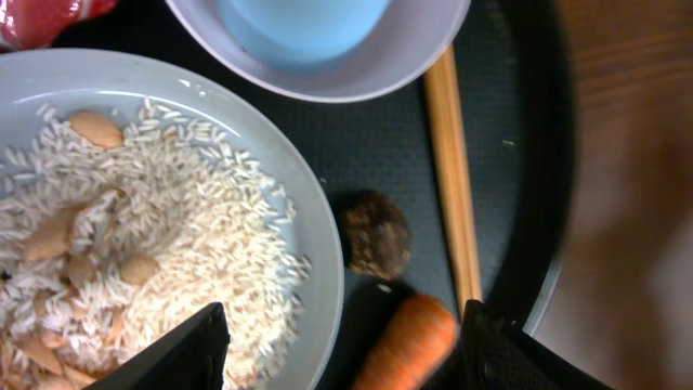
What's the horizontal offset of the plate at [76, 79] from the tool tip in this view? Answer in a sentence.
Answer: The TCP must translate sideways to align with the plate at [76, 79], by 10.2 cm left.
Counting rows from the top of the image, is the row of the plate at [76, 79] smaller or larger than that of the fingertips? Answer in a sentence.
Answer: The row number is smaller for the plate at [76, 79].
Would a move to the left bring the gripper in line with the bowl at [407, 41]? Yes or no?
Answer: No.
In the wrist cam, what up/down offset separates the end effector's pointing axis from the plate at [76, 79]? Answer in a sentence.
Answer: In the end effector frame, the vertical misalignment between the approach axis and the plate at [76, 79] is 5.4 cm up.
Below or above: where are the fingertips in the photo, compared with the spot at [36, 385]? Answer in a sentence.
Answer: In the photo, the fingertips are above the spot at [36, 385].
